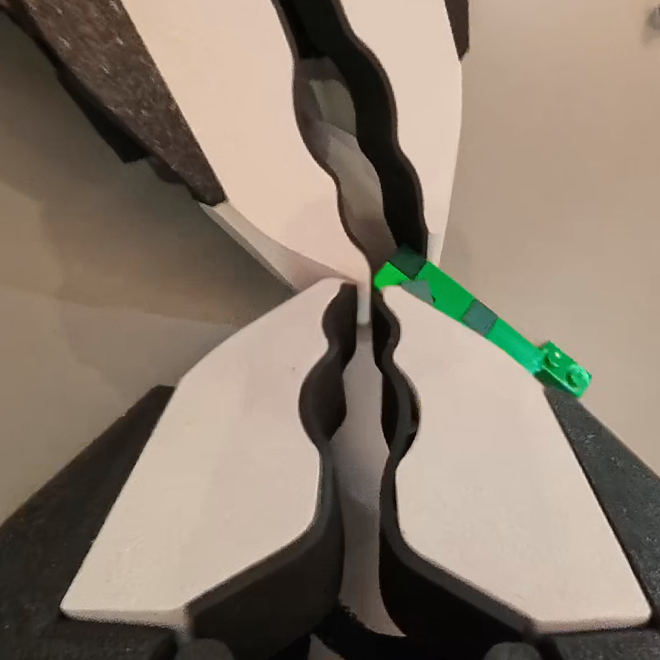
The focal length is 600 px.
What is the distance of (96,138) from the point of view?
0.561 feet

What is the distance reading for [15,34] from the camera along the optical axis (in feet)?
0.580

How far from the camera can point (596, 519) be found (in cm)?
7.2

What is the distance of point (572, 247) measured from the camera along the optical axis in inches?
7.33

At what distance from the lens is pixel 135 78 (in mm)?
108

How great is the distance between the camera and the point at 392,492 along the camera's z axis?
0.077 meters

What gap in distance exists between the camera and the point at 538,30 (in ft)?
0.692

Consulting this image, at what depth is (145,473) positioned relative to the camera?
0.081 m

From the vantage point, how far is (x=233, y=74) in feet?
0.379
